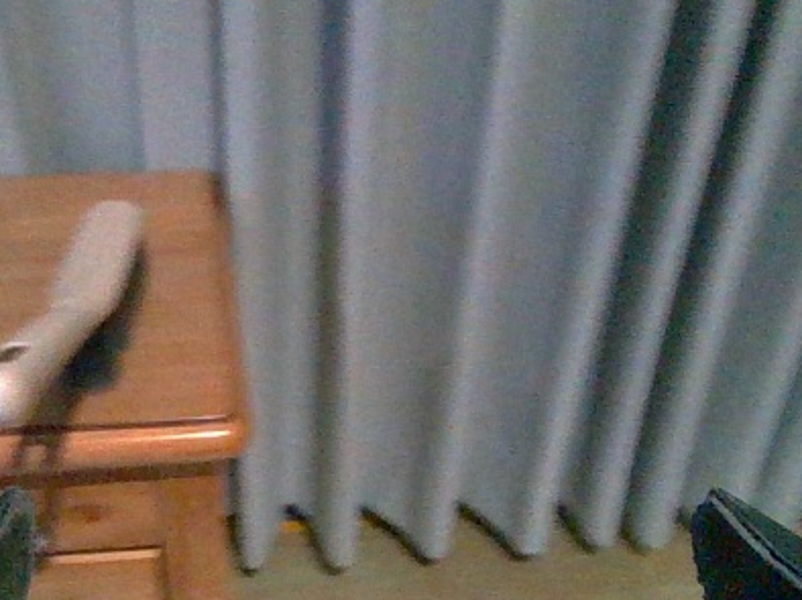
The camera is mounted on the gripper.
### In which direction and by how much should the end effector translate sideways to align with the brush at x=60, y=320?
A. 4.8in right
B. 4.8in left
B

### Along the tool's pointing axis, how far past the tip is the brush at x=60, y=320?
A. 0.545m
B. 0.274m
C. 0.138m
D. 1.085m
B

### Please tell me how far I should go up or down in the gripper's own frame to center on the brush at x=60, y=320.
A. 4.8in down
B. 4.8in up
A

